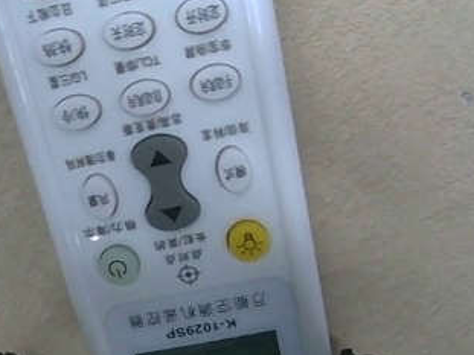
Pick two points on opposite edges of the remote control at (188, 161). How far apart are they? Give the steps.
Real span: about 4.8 cm
Edge pixels: (37, 188), (295, 142)
Apparent span = sqrt((295 - 37)^2 + (188 - 142)^2) = 262 px
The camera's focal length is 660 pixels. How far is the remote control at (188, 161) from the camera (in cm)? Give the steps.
Distance = focal length * real span / apparent span = 660 * 4.8 / 262 = 12.1 cm
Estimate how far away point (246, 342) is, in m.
0.132
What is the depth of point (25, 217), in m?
0.149
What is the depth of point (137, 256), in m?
0.126
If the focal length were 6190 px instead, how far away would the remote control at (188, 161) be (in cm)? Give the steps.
Distance = focal length * real span / apparent span = 6190 * 4.8 / 262 = 113.4 cm
